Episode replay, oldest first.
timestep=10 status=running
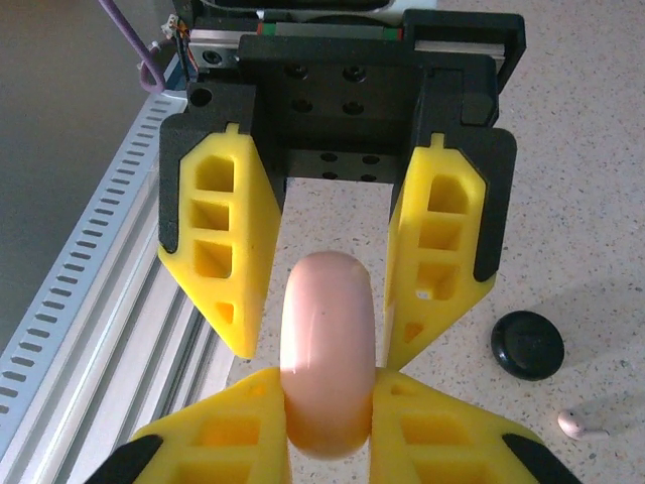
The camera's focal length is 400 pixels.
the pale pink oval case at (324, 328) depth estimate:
80 mm
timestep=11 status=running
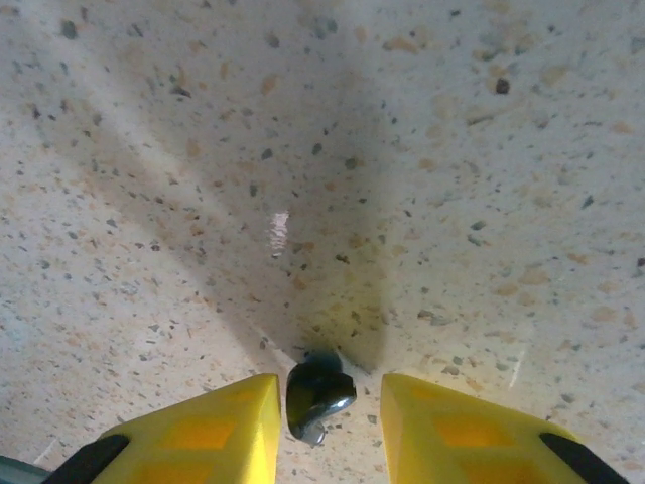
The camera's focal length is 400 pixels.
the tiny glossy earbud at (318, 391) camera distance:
89 mm
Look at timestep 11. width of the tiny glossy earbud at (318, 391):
14 mm
